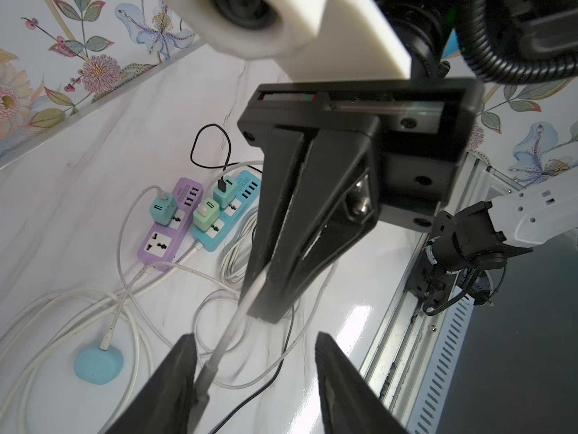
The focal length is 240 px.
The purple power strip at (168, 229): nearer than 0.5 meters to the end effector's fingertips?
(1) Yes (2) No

1

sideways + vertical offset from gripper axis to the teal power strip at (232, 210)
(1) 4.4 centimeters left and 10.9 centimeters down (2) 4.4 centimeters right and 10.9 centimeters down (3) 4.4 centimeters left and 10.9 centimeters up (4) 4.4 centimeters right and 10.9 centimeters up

1

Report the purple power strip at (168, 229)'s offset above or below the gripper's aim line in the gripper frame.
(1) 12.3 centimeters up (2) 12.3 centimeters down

2

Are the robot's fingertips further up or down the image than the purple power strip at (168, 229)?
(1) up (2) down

2

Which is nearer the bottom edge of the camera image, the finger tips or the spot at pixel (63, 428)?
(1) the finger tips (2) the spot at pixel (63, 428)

2

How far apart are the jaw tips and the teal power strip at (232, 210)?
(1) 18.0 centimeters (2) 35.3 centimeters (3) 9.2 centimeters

2

